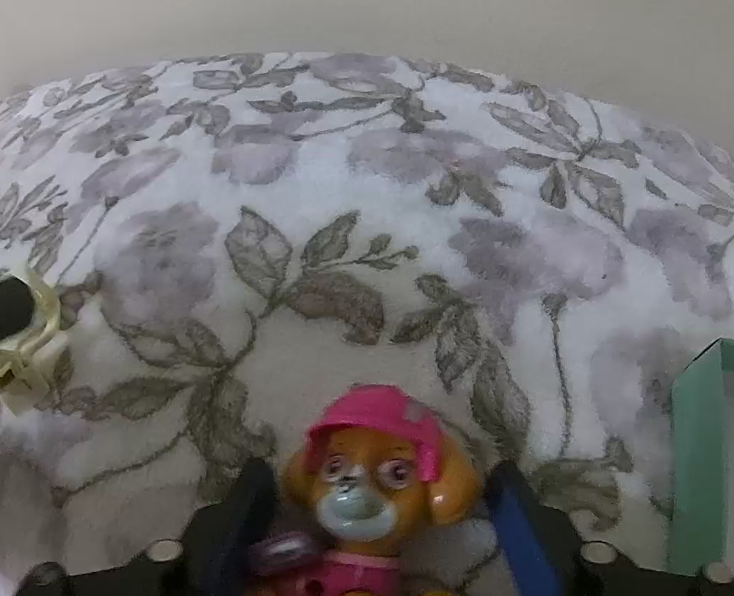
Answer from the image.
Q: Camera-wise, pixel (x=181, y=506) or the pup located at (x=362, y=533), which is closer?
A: the pup located at (x=362, y=533)
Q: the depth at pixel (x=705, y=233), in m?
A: 0.171 meters
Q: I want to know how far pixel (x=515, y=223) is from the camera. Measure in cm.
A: 17.3 centimeters
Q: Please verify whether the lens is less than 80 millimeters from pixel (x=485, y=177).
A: no
